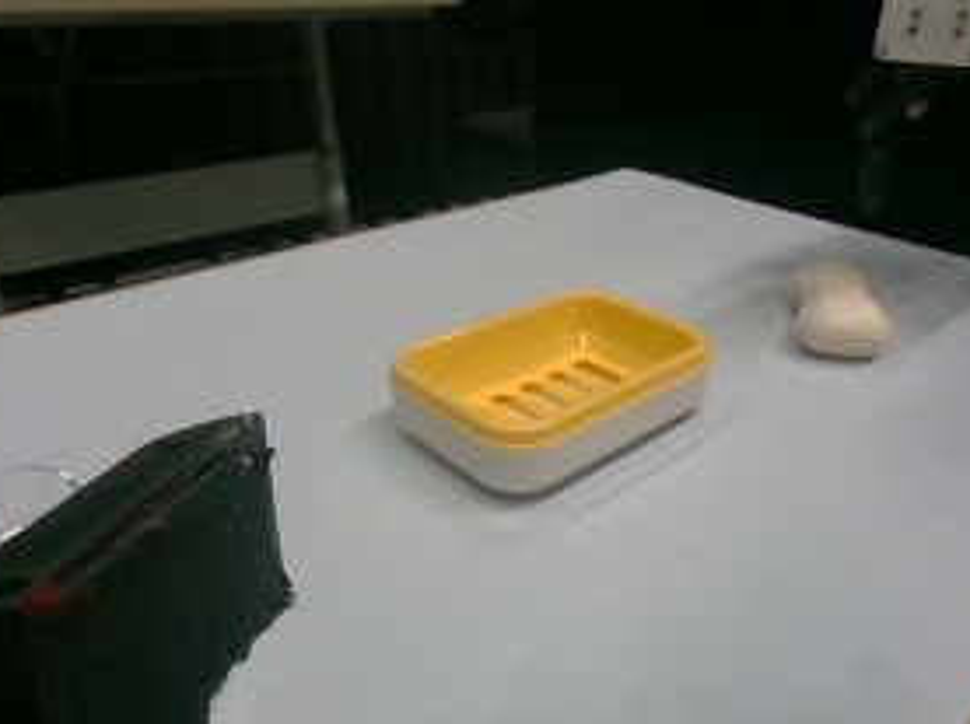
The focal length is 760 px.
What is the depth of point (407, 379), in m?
0.313
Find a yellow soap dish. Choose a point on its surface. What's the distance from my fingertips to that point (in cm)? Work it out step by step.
Where the fingertips would meet: at (642, 470), depth ≈ 11.4 cm
Yellow soap dish: at (534, 389), depth ≈ 36.6 cm
Ahead = object depth - fingertip depth = 36.6 - 11.4 = 25.2 cm
Right of the fingertips ≈ -3.1 cm
Down from the fingertips ≈ -2.2 cm
Straight-line distance = √(ahead² + right² + down²) = √(25.2² + (-3.1)² + (-2.2)²) = 25.5 cm
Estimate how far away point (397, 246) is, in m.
0.563
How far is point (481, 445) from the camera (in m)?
0.290
